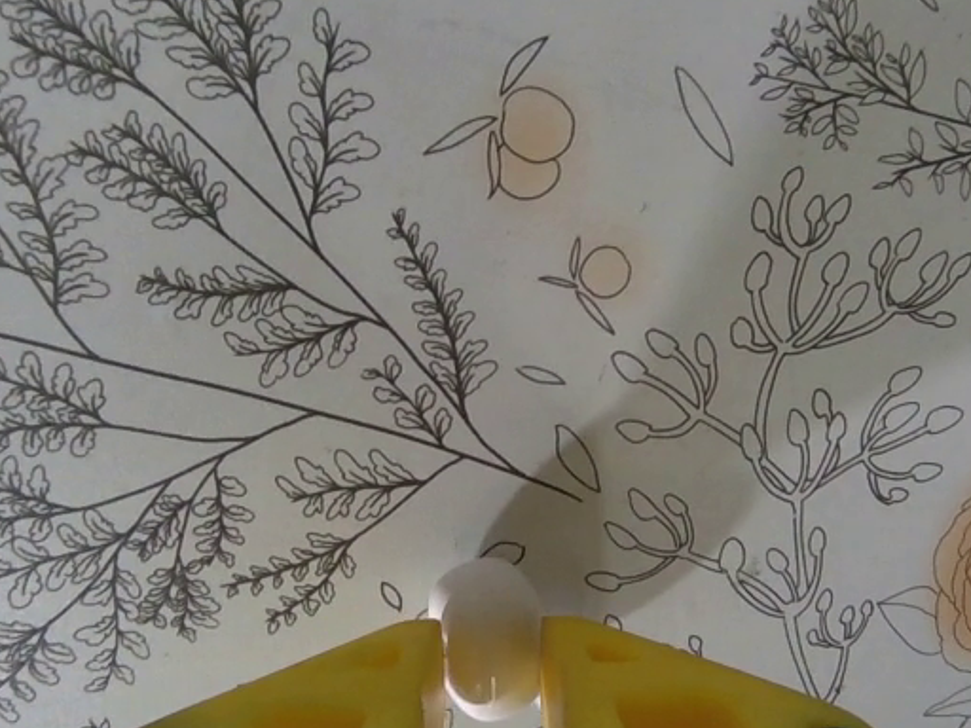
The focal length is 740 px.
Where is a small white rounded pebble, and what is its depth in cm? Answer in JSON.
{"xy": [486, 609], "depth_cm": 9.6}
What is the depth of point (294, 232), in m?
0.09
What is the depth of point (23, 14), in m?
0.08
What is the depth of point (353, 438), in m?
0.10
